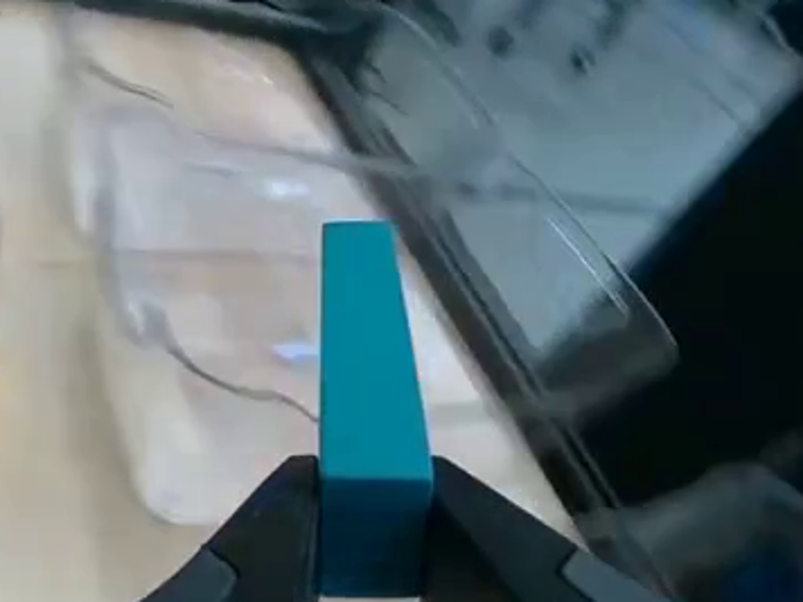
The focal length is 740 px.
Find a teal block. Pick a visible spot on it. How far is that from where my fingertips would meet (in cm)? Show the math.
Where the fingertips would meet: at (368, 480), depth ≈ 10.9 cm
Teal block: at (364, 377), depth ≈ 10.8 cm
Ahead = object depth - fingertip depth = 10.8 - 10.9 = -0.1 cm
Right of the fingertips ≈ -0.1 cm
Down from the fingertips ≈ -1.5 cm
Distance = √(ahead² + right² + down²) = √((-0.1)² + (-0.1)² + (-1.5)²) = 1.5 cm
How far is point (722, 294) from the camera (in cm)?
132.8
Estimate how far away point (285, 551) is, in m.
0.075
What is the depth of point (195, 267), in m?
0.426
